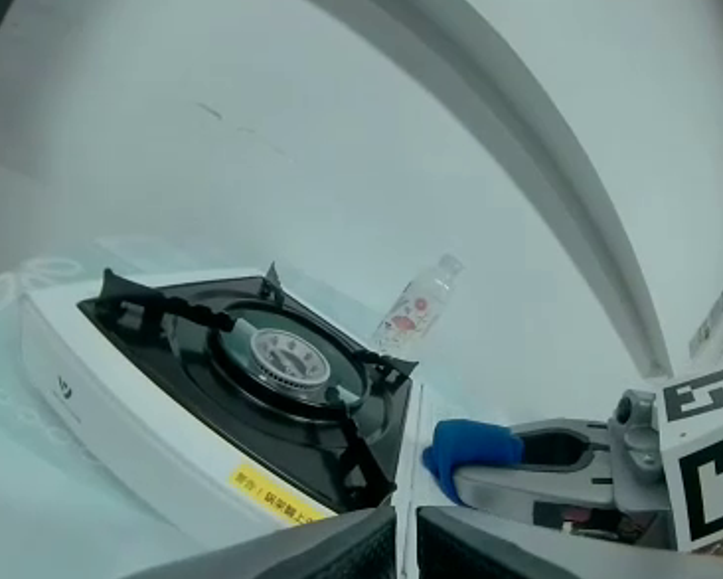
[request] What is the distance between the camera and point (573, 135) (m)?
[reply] Approximately 0.663 m.
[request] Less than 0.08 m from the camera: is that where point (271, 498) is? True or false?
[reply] False.
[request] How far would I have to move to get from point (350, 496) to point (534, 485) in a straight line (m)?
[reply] Approximately 0.103 m.
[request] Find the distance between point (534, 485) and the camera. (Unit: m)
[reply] Approximately 0.123 m.
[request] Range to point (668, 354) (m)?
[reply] Approximately 1.179 m.
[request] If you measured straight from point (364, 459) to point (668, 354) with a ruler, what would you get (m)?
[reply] Approximately 2.057 m.
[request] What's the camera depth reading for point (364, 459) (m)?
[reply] Approximately 0.139 m.
